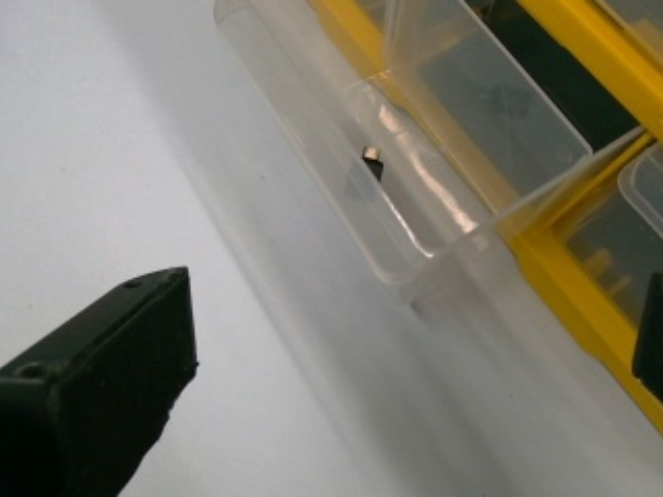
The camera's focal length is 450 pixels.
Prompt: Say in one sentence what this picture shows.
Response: A clear plastic drawer is pulled out of a yellow-framed organizer above a pale surface, with a small dark item with a shiny end inside it.

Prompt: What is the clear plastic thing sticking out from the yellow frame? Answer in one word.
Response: Drawer

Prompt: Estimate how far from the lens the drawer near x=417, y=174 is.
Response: Approx. 9.7 in.

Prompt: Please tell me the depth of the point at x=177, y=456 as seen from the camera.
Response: Approx. 7.9 in.

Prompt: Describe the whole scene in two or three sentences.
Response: A storage unit with a yellow frame and clear plastic drawers fills the upper right, and one drawer is pulled out over a plain pale surface. A small dark item with a shiny end sits in the open drawer. Your dark gripper fingers show at the left and right edges.

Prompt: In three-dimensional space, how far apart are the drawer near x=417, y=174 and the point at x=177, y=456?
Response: Approx. 7.1 in.

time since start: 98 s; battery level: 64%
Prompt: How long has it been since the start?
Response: 98 seconds

